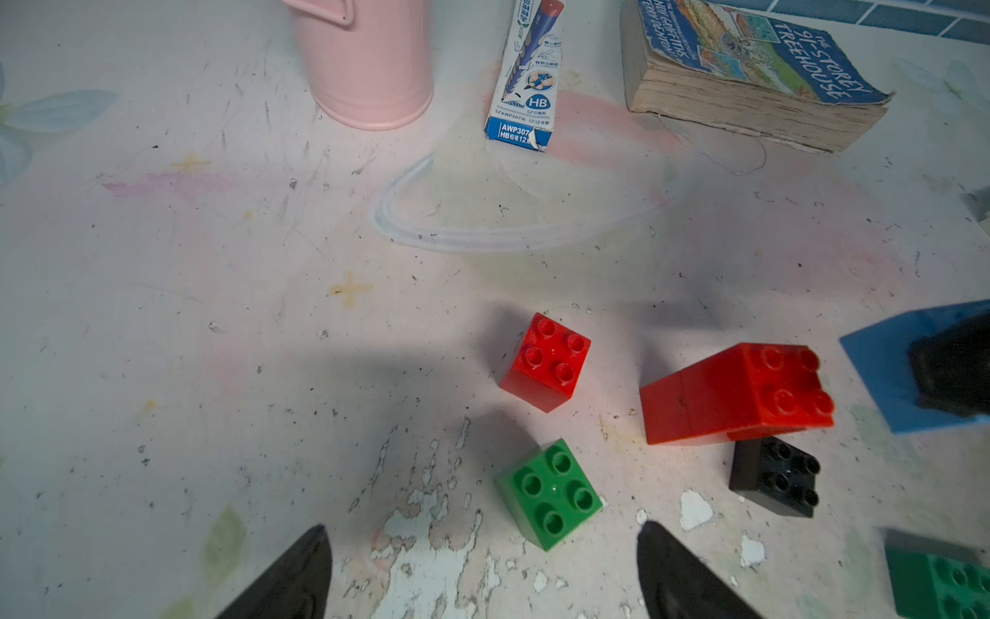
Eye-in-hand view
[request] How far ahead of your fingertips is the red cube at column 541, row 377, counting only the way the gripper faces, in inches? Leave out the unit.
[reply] 3
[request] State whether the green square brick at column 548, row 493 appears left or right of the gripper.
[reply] right
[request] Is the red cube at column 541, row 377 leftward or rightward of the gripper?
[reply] right
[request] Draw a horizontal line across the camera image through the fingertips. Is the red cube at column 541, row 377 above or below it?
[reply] above
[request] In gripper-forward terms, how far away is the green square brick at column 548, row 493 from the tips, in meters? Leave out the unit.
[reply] 0.04
